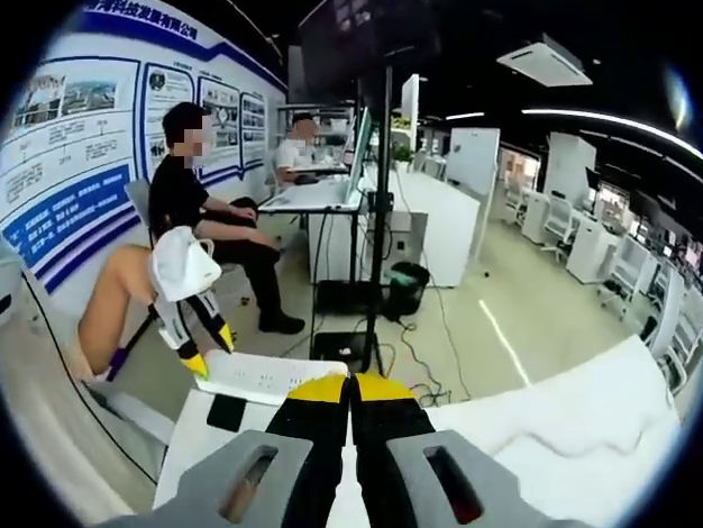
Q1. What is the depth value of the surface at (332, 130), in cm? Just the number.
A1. 388.9

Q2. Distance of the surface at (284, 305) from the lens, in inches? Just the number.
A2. 64.2

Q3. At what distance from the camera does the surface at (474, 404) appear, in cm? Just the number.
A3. 26.3

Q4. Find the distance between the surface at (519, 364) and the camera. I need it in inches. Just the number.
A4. 43.7

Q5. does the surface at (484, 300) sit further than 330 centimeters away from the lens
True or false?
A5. false

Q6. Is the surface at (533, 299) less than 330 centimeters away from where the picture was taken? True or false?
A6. true

